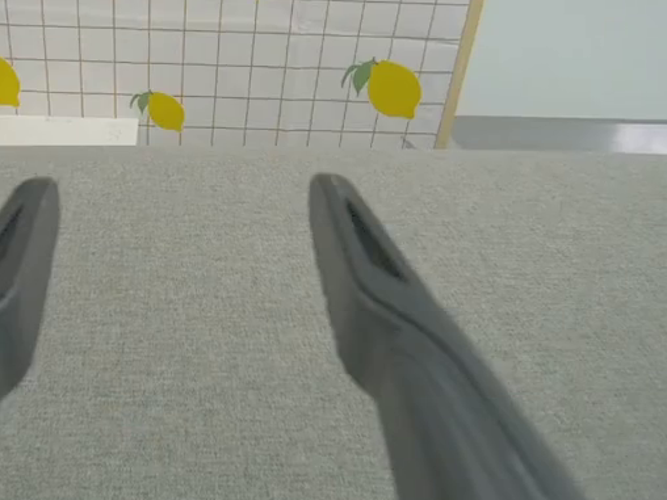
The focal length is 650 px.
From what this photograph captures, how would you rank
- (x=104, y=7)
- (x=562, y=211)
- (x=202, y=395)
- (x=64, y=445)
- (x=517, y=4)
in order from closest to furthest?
(x=64, y=445)
(x=202, y=395)
(x=562, y=211)
(x=104, y=7)
(x=517, y=4)

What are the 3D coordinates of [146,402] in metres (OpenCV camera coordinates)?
(-0.071, 0.059, 0.248)

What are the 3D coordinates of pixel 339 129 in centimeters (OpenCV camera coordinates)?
(0.7, -18.2, 98.6)

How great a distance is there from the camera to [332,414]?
0.862 ft

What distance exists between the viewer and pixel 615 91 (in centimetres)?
127.5

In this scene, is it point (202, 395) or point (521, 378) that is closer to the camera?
point (202, 395)

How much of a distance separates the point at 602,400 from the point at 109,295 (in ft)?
0.679

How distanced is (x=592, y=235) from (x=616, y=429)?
14.4 cm

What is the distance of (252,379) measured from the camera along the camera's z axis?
26.7cm

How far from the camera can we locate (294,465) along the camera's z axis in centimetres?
24.2

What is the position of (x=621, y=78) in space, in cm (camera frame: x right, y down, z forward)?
(49.6, -30.9, 126.1)

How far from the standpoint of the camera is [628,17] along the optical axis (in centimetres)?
118.9

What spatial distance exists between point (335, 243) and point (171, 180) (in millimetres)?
298

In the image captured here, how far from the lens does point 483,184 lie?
442mm

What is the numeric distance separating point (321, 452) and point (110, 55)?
744mm

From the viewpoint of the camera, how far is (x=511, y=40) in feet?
3.820

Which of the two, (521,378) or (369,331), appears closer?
(369,331)

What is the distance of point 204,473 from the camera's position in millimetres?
232

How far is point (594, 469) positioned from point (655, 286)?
0.439 ft

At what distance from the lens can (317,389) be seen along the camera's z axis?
10.68 inches

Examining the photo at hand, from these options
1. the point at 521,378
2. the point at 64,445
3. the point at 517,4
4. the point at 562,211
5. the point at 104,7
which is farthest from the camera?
the point at 517,4

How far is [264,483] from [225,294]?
9.6 centimetres

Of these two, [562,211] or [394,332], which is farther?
[562,211]
